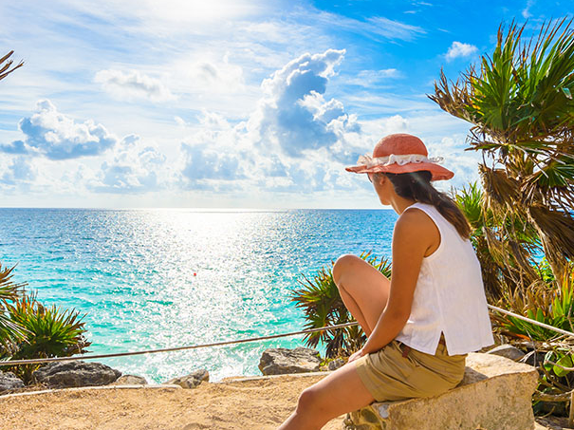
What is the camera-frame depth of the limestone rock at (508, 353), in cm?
431.2
